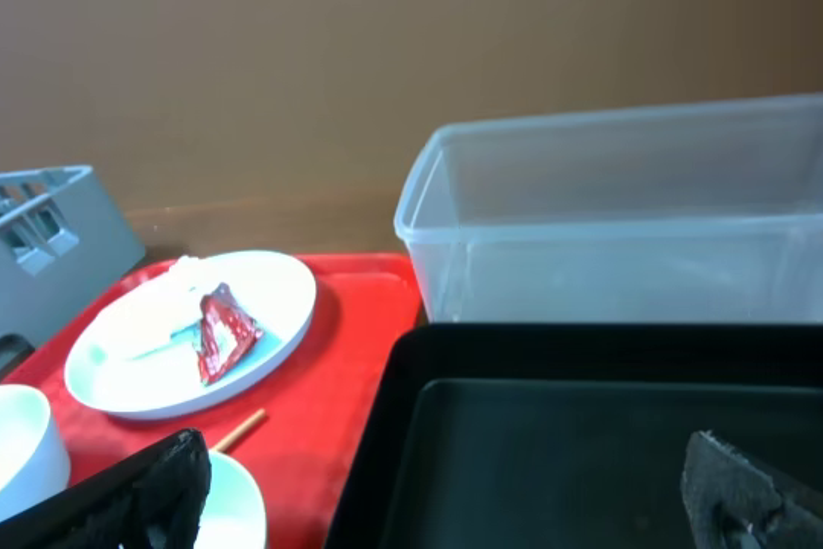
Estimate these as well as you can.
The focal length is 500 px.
lateral move to align with the red serving tray located at (x=316, y=395): Left by 0.085 meters.
gripper advance to level with the plate located at (x=147, y=388): 0.207 meters.
the red serving tray located at (x=316, y=395) depth: 0.323 meters.
the bowl located at (x=34, y=464) offset from fingertips: Left by 0.215 meters, then down by 0.126 meters, then forward by 0.118 meters.
the black tray located at (x=535, y=420) left or right of hand: Right.
